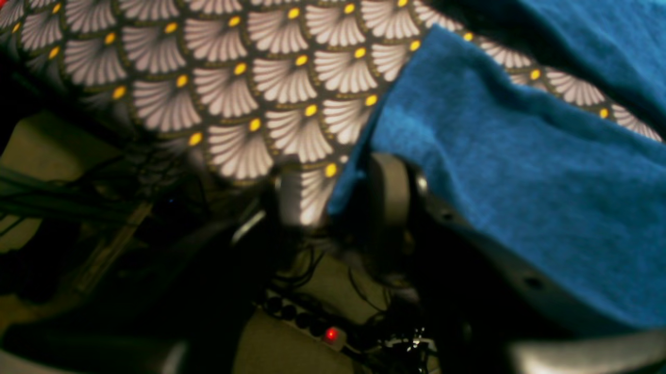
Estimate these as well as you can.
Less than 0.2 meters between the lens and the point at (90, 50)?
yes
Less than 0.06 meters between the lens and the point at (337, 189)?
no
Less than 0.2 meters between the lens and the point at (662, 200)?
yes
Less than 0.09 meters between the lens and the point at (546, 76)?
no
